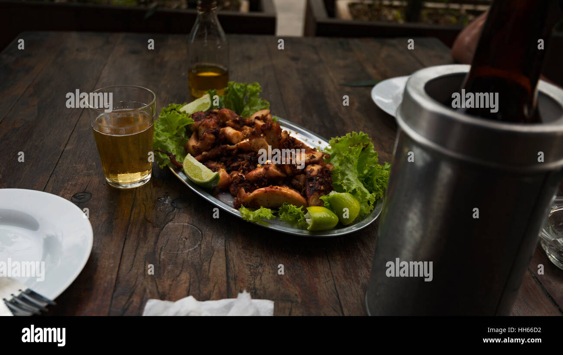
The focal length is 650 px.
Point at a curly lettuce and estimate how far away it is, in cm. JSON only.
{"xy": [358, 170], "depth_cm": 62.8}
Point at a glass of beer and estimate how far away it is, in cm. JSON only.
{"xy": [124, 132], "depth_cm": 61.4}
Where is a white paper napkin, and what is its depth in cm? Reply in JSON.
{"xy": [211, 306], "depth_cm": 50.3}
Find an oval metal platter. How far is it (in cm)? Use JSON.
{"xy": [278, 223], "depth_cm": 57.7}
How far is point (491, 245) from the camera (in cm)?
42.9
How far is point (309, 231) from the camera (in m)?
0.567
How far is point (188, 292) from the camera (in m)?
0.521
